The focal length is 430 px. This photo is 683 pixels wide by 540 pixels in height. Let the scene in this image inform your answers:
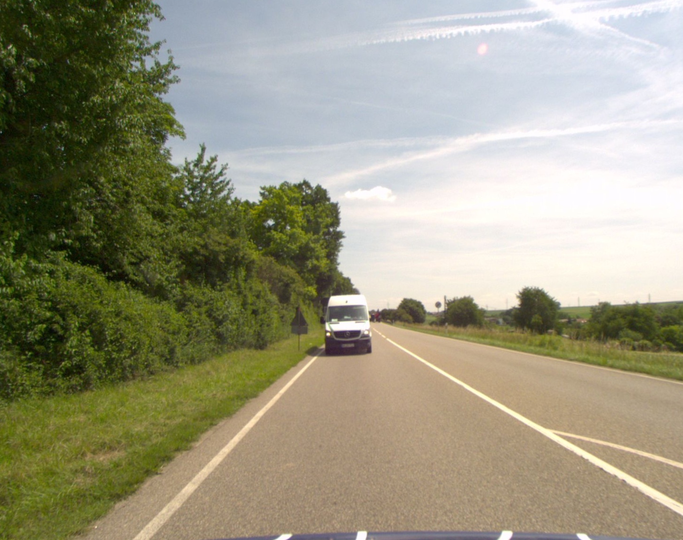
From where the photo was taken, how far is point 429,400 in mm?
8083

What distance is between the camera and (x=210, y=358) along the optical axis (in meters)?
14.5

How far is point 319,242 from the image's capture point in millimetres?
50024

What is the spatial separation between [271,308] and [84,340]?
16.5 metres

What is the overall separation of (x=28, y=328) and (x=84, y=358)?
1092mm

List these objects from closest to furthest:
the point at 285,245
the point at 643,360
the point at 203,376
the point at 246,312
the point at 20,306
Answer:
the point at 20,306, the point at 203,376, the point at 643,360, the point at 246,312, the point at 285,245

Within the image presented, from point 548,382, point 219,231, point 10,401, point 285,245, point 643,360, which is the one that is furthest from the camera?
point 285,245

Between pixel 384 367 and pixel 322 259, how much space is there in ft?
116

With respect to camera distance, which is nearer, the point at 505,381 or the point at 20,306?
the point at 20,306

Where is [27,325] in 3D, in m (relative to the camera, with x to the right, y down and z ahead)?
(-5.54, 1.00, 7.82)

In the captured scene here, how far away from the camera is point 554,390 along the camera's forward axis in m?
9.04

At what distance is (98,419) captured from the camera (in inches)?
264

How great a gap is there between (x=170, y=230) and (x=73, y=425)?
35.0ft

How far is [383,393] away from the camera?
9.01 metres

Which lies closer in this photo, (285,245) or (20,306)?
(20,306)

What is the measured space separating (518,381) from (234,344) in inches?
460

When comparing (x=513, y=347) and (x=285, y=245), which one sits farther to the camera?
(x=285, y=245)

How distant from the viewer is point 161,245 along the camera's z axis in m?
15.9

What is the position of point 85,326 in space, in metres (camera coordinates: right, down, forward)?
(-5.15, 1.18, 8.86)

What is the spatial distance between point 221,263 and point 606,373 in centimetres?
1381

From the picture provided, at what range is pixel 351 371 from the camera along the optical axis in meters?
12.8

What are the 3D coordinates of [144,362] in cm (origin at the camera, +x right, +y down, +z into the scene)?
(-493, 234, 1085)

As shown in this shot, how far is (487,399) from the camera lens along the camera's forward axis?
26.3 ft
